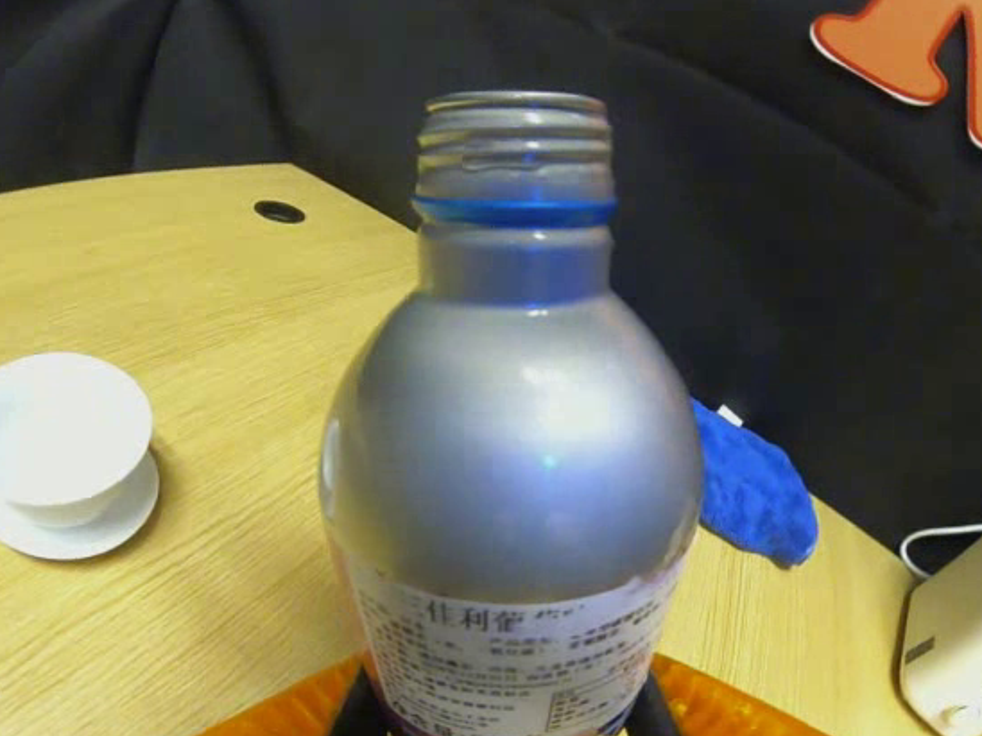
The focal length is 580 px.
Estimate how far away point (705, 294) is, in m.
0.485
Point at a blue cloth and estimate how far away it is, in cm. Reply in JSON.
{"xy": [758, 516], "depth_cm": 41.7}
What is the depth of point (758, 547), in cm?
41.5
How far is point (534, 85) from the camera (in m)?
0.452
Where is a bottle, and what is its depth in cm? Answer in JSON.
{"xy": [513, 439], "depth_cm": 7.2}
